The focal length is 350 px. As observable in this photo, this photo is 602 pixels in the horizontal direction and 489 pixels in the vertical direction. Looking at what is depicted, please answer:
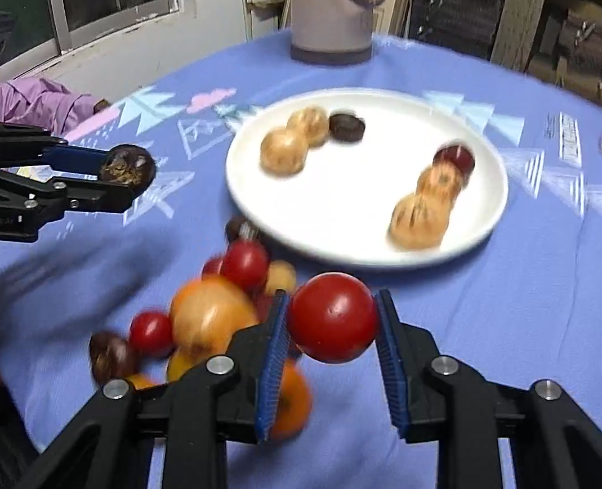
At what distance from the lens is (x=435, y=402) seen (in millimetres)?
67

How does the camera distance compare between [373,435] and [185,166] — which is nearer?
[373,435]

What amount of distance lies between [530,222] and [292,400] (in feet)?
0.880

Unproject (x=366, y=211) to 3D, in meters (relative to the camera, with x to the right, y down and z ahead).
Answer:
(0.055, -0.027, 0.285)

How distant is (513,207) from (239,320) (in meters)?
0.278

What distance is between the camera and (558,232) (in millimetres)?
263

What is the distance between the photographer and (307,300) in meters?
0.110

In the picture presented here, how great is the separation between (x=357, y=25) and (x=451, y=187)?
40.9 centimetres

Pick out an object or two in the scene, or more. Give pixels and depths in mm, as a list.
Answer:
- plate (488, 205): 260 mm
- red tomato (333, 318): 104 mm

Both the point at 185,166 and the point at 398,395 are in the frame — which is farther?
the point at 185,166

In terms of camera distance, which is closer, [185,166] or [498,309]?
[498,309]

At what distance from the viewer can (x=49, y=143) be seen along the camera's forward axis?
187 mm

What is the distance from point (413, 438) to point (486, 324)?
183mm

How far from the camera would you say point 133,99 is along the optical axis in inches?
18.49

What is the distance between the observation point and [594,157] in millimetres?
350

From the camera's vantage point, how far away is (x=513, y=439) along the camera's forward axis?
61 millimetres

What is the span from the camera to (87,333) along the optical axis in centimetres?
21.7

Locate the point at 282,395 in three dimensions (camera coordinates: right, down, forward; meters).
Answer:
(-0.010, 0.073, 0.156)
